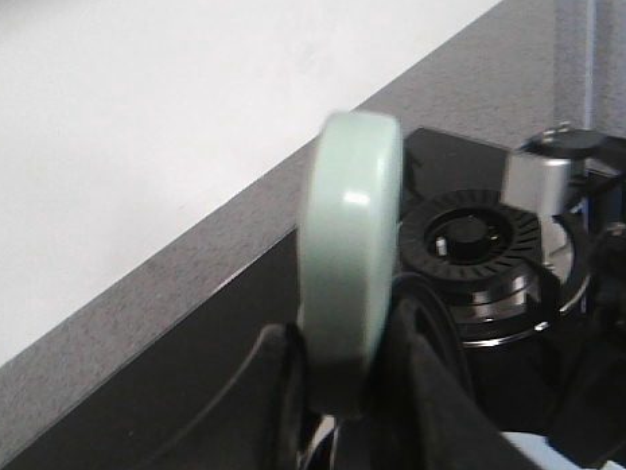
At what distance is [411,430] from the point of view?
9.3 centimetres

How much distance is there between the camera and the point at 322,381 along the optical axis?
11.9 cm

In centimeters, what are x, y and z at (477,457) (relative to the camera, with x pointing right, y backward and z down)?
(1.9, -7.7, 2.6)

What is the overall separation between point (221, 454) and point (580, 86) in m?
0.723

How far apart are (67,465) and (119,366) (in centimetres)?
8.5

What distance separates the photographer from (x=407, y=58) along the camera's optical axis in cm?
81.8

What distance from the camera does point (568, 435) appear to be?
30.3 cm

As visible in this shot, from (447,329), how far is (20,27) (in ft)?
1.333

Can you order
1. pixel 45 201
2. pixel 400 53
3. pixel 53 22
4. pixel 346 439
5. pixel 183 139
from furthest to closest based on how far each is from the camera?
pixel 400 53 > pixel 183 139 > pixel 45 201 > pixel 53 22 > pixel 346 439

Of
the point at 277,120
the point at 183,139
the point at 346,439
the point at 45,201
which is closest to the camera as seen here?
the point at 346,439

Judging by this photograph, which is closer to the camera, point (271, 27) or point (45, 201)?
point (45, 201)

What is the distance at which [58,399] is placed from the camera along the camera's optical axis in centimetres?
52.7

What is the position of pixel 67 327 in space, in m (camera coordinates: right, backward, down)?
(-0.211, -0.588, 0.080)

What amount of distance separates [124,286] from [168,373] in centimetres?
13.4

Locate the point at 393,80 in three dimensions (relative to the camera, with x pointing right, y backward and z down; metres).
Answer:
(0.100, -0.813, -0.192)

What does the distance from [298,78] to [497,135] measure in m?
0.217

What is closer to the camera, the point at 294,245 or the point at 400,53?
the point at 294,245

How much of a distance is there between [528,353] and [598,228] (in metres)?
0.136

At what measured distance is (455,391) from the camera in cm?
9.8

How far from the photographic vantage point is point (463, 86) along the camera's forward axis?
764 mm

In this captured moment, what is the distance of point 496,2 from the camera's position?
916mm

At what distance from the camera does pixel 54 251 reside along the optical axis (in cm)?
56.9

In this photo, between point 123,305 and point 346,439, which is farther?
point 123,305
